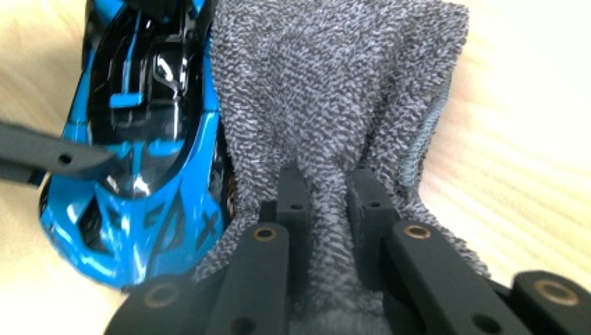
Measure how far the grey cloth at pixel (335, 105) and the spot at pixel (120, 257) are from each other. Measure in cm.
9 cm
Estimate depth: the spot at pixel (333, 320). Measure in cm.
6 cm
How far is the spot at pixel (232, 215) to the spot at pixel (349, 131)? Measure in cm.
4 cm
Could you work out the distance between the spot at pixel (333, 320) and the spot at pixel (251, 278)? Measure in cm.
2 cm
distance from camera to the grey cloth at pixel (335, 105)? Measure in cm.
9 cm
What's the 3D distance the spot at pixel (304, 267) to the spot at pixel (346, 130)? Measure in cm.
4 cm
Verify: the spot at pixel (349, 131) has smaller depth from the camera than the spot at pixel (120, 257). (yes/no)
yes
